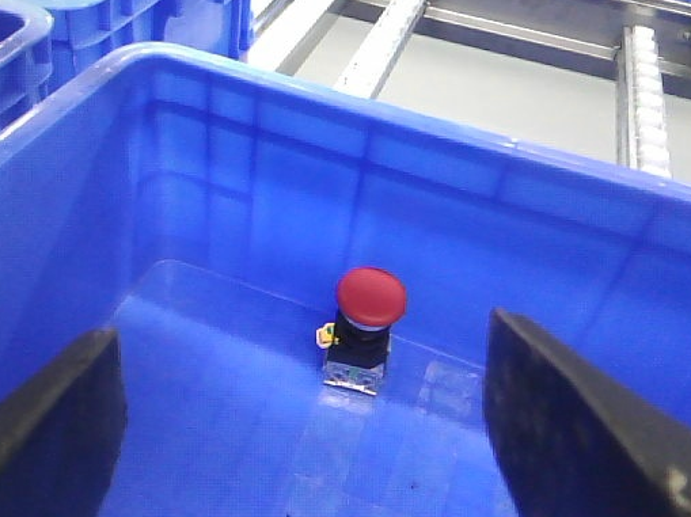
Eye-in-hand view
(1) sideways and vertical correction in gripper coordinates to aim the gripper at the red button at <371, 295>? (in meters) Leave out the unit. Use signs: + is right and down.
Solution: [0.040, 0.103]
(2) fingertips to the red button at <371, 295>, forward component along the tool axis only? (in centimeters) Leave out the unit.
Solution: 20.6
